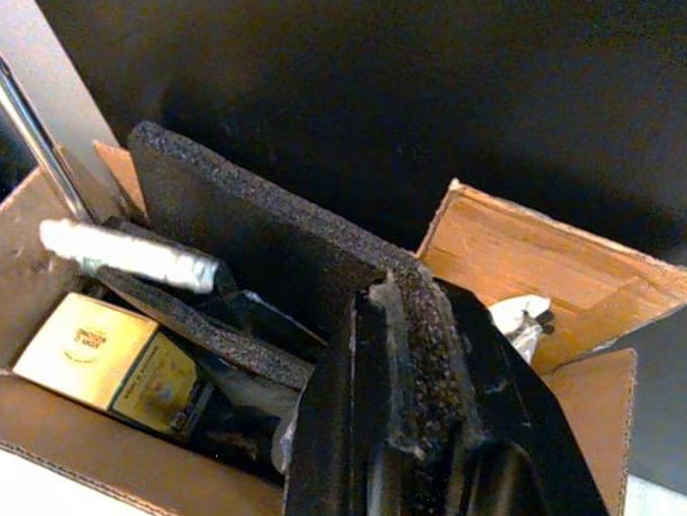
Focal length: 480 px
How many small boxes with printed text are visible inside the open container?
One small box
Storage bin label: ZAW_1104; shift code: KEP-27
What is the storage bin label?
ZAW_1104
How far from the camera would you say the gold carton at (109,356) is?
About 38.2 cm
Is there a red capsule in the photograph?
No, there is no red capsule in the photograph.
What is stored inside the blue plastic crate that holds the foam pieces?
The foam pieces are in a brown cardboard box, not a blue plastic crate.
